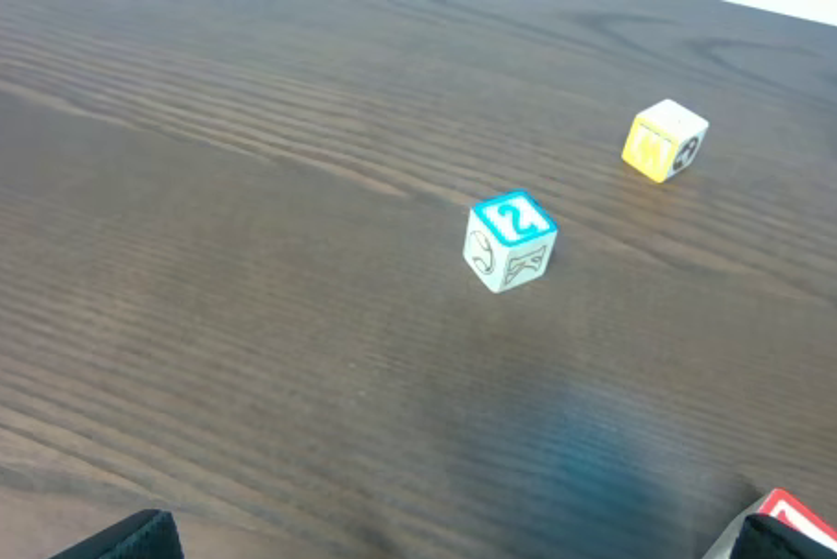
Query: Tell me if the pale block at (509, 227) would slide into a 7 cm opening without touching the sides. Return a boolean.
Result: true
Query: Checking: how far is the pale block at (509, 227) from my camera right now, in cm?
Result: 26.0 cm
